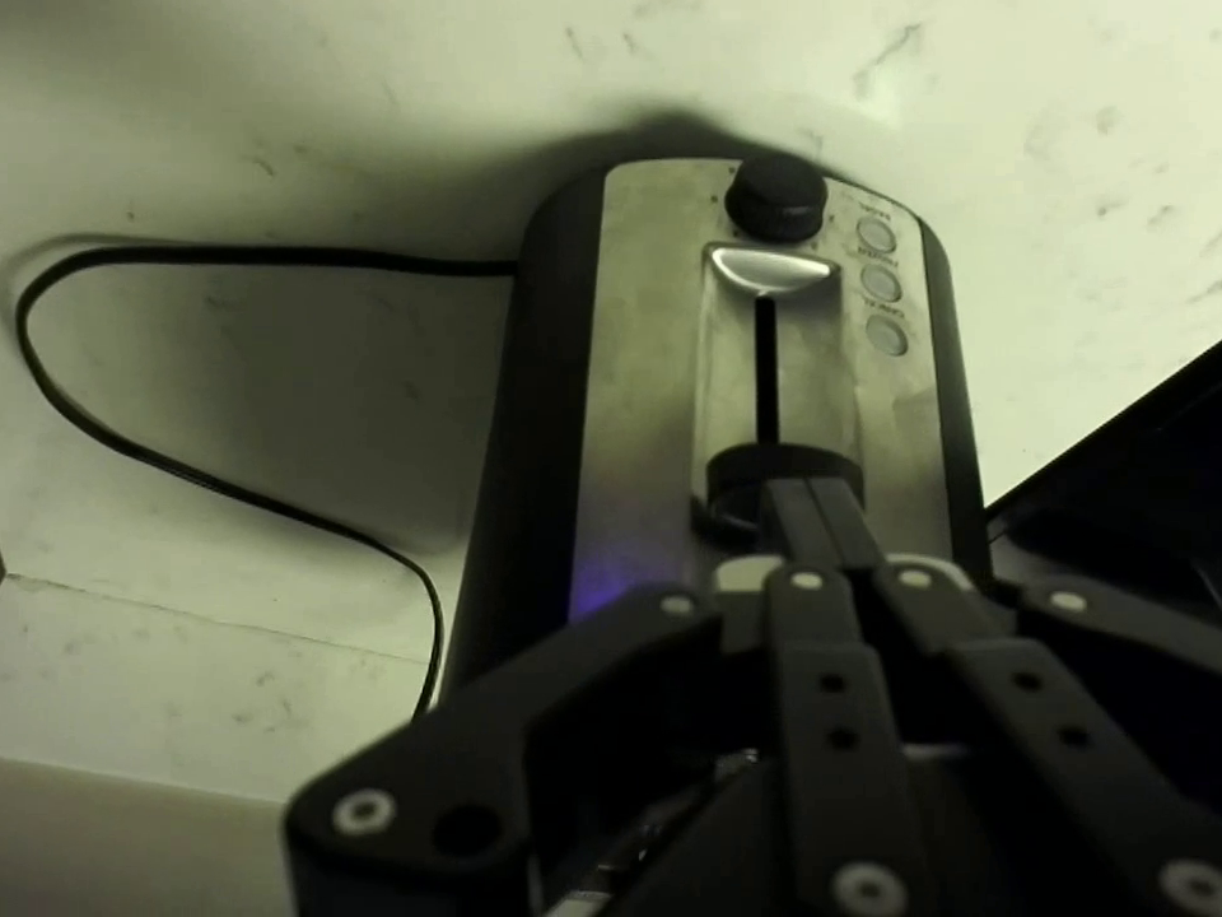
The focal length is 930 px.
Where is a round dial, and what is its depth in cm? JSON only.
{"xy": [777, 198], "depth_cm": 26.8}
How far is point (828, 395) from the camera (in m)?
0.255
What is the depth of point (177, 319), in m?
0.397
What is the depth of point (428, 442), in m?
0.457
